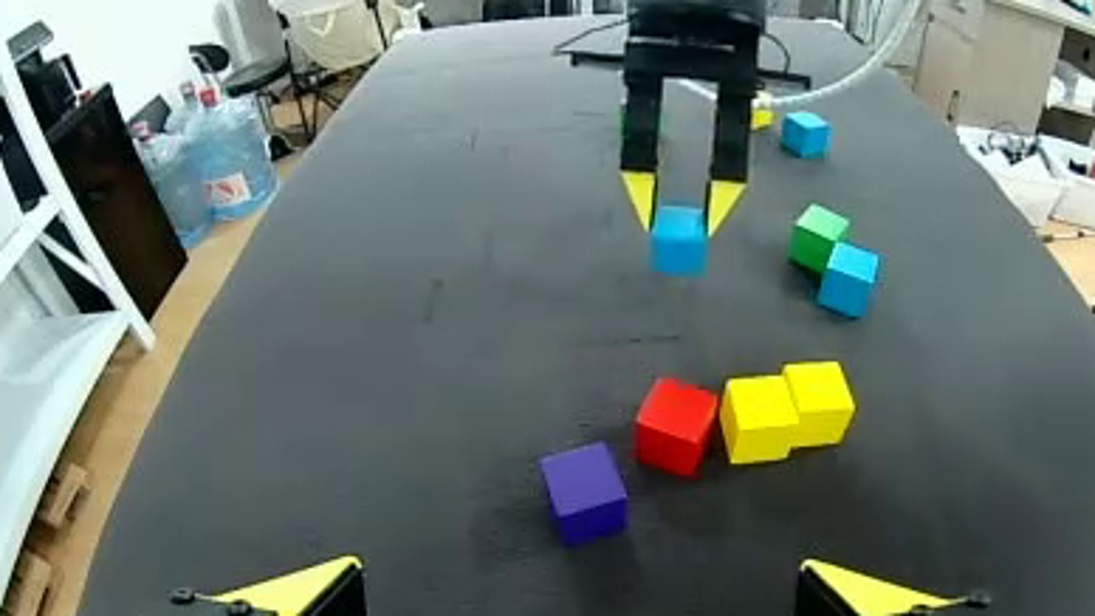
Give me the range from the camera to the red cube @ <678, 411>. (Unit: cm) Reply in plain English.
The red cube @ <678, 411> is at a depth of 27.1 cm.
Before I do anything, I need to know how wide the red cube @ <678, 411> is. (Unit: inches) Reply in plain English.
The estimated width of the red cube @ <678, 411> is 1.3 in.
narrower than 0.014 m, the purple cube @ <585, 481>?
no
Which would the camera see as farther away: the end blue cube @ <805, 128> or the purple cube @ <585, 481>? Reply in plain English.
Of the end blue cube @ <805, 128> and the purple cube @ <585, 481>, the more distant from the viewpoint is the end blue cube.
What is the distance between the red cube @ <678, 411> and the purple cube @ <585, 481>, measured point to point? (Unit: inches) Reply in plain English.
Between the red cube @ <678, 411> and the purple cube @ <585, 481>, the distance is 2.2 in.
